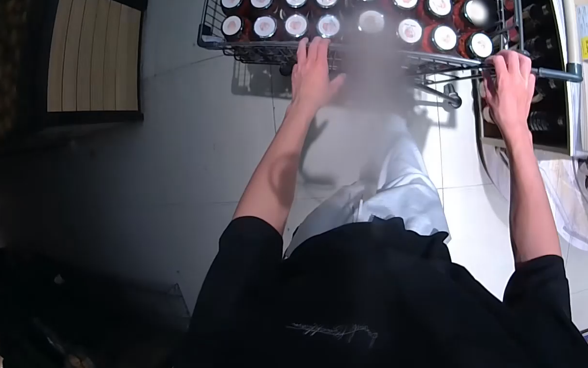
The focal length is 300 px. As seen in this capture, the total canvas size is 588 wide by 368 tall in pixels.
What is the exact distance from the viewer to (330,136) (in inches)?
56.46

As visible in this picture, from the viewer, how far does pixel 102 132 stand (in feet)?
6.29

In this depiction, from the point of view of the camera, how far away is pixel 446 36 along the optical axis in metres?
0.47

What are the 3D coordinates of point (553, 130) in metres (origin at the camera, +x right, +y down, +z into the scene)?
(0.689, -0.140, 0.566)

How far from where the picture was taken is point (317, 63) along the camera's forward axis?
51.9 cm

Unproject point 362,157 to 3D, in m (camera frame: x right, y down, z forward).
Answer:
(0.301, -0.117, 1.287)

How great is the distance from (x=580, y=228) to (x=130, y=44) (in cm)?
248.4

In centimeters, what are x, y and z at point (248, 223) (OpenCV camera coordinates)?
(-6.0, 5.1, 38.1)

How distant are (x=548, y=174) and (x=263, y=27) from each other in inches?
35.18

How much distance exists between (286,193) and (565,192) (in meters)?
0.87

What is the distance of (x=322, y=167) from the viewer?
154.1 cm

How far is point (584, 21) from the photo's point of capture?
0.36 metres

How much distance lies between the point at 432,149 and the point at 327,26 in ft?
3.12

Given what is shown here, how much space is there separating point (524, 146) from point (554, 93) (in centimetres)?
40.4

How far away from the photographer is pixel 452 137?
1.28 meters

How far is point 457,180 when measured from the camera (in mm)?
1303

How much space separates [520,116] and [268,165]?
1.336 ft

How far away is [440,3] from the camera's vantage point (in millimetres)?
452
